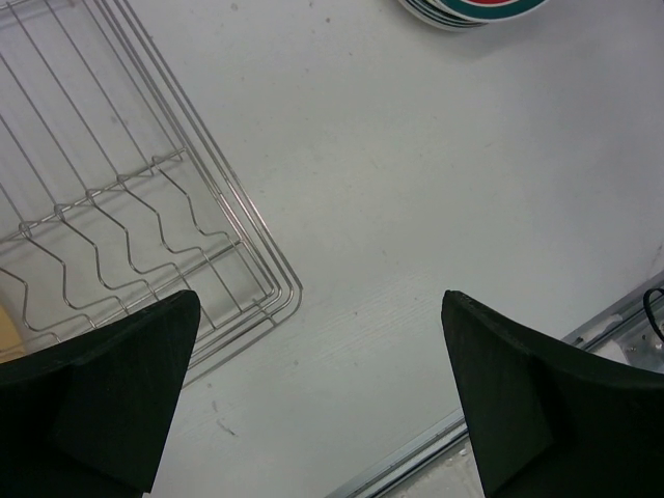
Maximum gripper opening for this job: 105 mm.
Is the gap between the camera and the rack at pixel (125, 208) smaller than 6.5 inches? No.
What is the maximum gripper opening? The maximum gripper opening is 105 mm.
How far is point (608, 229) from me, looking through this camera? 22 inches.
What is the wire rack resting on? a white surface
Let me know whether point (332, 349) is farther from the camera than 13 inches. Yes.
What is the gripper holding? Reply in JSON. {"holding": null}
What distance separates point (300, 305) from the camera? 18 inches.
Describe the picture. A metal wire rack and a stack of round dishes with a green and red top sit on a white surface, with two dark gripper fingers in the foreground.
